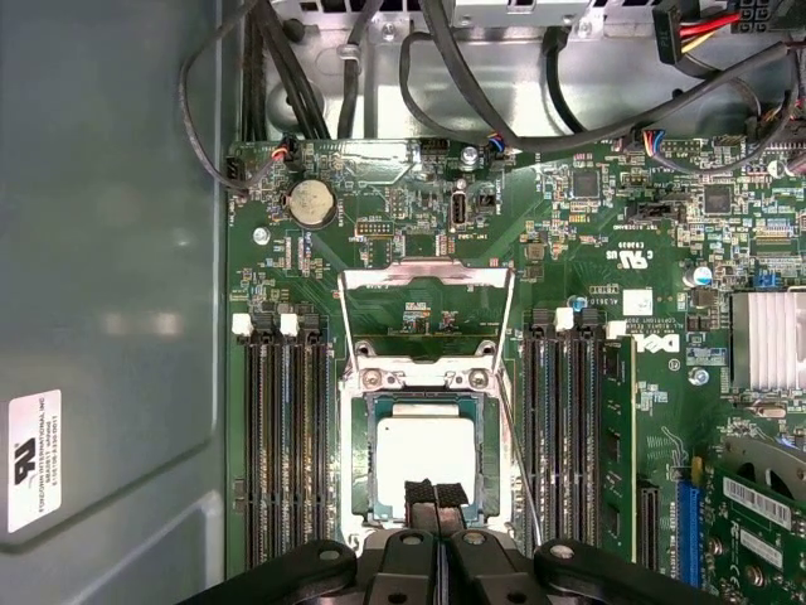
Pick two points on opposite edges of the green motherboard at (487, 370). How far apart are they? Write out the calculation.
Real size ≈ 22.6 cm
Edge pixels: (228, 369), (745, 372)
Size in pixels = √((745 - 228)² + (372 - 369)²) = 517 px
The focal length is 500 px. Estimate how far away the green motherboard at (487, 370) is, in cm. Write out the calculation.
Distance from the camera = focal length · real size / size in pixels = 500 · 22.6 / 517 = 21.9 cm
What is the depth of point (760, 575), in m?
0.168
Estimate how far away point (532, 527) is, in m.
0.218
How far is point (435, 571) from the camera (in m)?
0.097
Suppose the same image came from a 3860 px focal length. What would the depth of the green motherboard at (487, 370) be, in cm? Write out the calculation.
Distance from the camera = focal length · real size / size in pixels = 3860 · 22.6 / 517 = 168.7 cm
